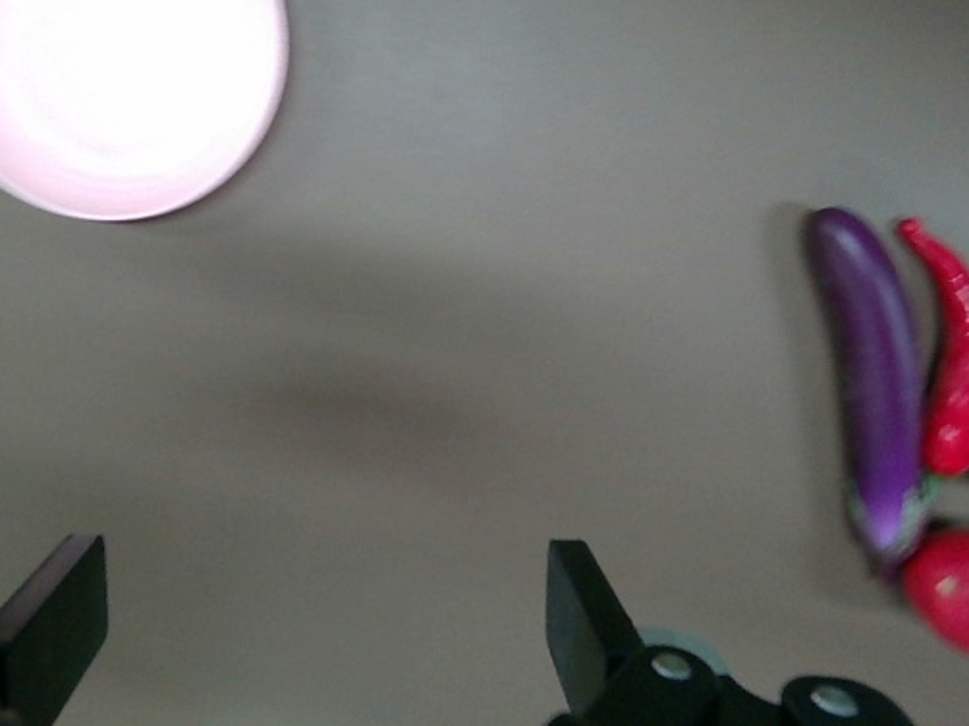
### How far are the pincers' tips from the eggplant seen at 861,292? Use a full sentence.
The distance separating the eggplant seen at 861,292 from the fingertips is 39.7 centimetres.

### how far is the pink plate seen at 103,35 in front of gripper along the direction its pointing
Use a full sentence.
In the pointing direction, the distance still to close between the jaws and the pink plate seen at 103,35 is 27.5 centimetres.

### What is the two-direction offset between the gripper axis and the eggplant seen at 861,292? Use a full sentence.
The in-plane displacement from the gripper axis to the eggplant seen at 861,292 amounts to 29.1 centimetres right and 2.6 centimetres up.

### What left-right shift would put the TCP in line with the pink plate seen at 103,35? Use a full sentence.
Lining my fingers up with the pink plate seen at 103,35 takes a sideways move of 14.6 centimetres left.

